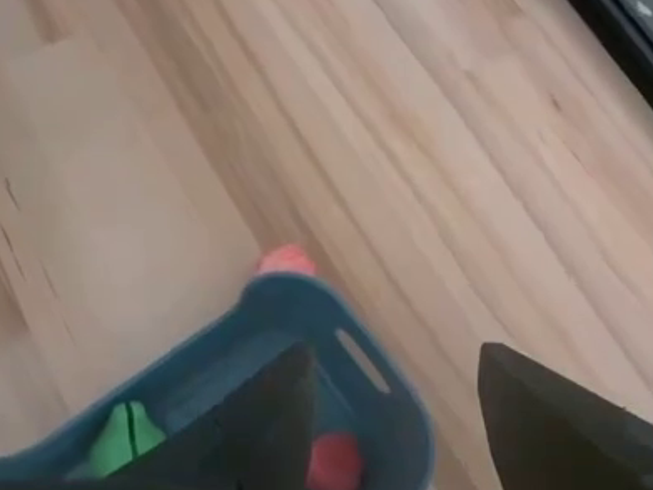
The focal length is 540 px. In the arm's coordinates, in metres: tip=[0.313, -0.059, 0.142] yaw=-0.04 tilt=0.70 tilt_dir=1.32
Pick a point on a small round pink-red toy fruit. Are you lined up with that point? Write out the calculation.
Small round pink-red toy fruit: at (336, 464)
Going straight down, the gripper lands at: (316, 410)
Gap right in the image ≈ 0.008 m
Gap up in the image ≈ -0.024 m
Image right, in the arm's axes = (cos(yaw), sin(yaw)) = (cos(-0.04), sin(-0.04)) = (0.999, -0.040)
Image up, in the arm's axes = (-sin(yaw), cos(yaw)) = (0.040, 0.999)
Move = gap right · image right + gap up · image up = 0.008 · (0.999, -0.040) + (-0.024) · (0.040, 0.999) = (0.007, -0.024) m
New position = tip + move = (0.313, -0.059) + (0.007, -0.024) = (0.320, -0.083) m
Length of the move = √(0.007² + (-0.024)²) = 0.025 m
Lined up (within 0.02 m)? 0.025 ≥ 0.02, so no
